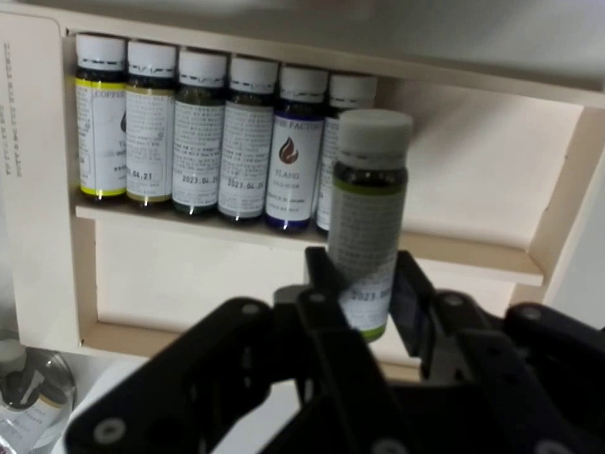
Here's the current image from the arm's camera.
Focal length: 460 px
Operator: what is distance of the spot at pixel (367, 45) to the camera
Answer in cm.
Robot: 22cm
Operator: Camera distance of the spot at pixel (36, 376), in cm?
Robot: 27cm
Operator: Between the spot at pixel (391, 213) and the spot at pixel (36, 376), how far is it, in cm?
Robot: 24cm
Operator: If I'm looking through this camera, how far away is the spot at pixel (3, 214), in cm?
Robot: 26cm
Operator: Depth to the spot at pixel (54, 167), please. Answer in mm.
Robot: 220mm
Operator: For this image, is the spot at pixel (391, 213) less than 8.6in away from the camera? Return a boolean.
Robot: True
